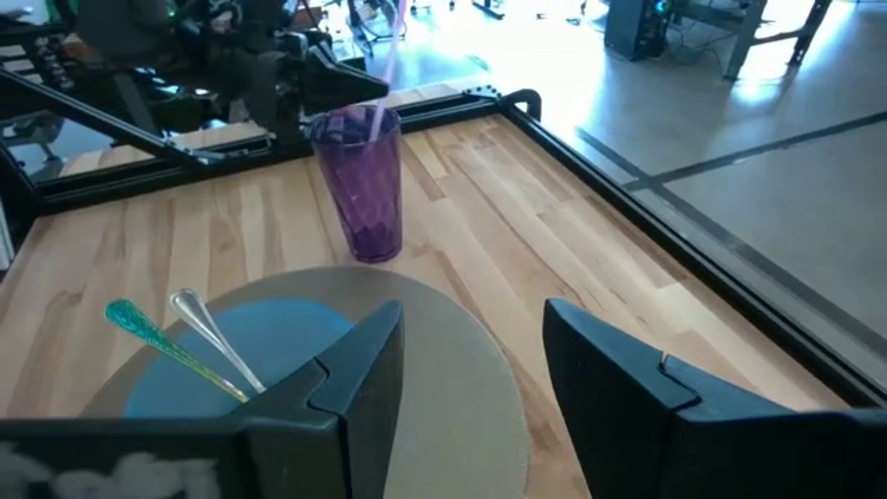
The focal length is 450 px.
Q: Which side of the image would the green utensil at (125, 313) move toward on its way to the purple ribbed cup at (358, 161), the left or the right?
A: Right.
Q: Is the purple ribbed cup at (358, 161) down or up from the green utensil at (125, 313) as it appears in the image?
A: Up.
